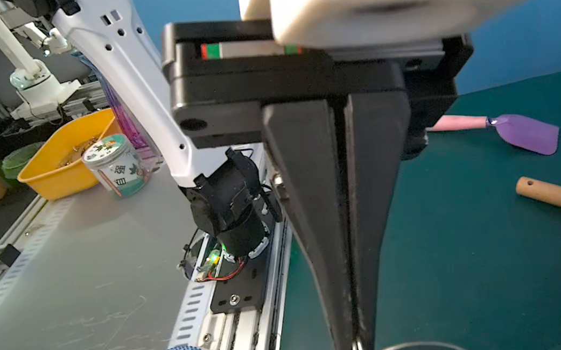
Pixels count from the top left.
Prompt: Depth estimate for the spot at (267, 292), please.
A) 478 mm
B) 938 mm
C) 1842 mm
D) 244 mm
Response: A) 478 mm

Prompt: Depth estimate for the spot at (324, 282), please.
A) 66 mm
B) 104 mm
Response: B) 104 mm

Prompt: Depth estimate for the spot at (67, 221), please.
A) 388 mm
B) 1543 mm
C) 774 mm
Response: C) 774 mm

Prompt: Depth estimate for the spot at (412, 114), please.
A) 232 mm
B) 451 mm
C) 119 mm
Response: C) 119 mm

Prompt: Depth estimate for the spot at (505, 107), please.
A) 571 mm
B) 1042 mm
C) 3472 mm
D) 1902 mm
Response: A) 571 mm

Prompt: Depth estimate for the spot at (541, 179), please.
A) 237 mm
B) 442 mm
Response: B) 442 mm

